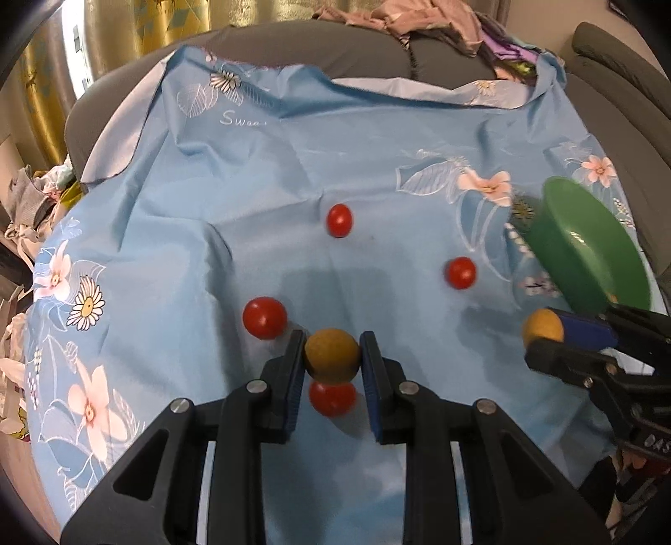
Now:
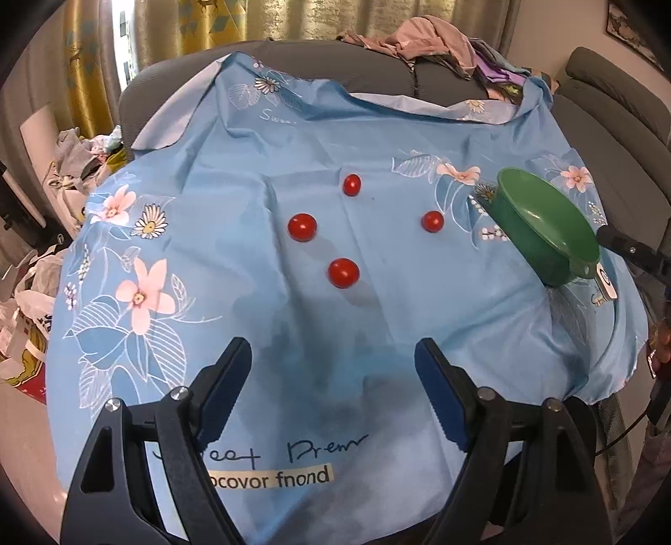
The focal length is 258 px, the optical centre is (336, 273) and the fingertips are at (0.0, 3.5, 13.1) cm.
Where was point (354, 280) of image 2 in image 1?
[349, 402]
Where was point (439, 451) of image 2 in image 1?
out of view
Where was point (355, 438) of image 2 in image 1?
out of view
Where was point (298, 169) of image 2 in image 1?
[258, 205]
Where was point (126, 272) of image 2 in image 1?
[72, 372]
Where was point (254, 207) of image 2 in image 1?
[193, 287]
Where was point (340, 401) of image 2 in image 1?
out of view
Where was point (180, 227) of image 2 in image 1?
[116, 310]
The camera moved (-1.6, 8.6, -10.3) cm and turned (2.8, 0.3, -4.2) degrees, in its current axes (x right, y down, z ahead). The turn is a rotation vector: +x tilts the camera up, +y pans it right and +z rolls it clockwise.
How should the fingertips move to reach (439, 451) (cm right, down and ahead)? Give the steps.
In image 1: out of view, so can't triangulate
Depth by eye: about 15.3 cm
Right of the camera: about 8.0 cm
Down from the camera: about 13.8 cm
From the fingertips = (right, down, depth) - fingertips = (8.0, 13.8, 15.3) - (0.0, 3.5, 13.1) = (8.0, 10.3, 2.2) cm
Between the fingers? no
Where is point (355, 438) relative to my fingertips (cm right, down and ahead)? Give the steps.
In image 1: out of view, so can't triangulate
Depth by eye: about 15.9 cm
Right of the camera: about 1.3 cm
Down from the camera: about 12.0 cm
From the fingertips = (right, down, depth) - fingertips = (1.3, 12.0, 15.9) - (0.0, 3.5, 13.1) = (1.3, 8.5, 2.8) cm
Between the fingers? no
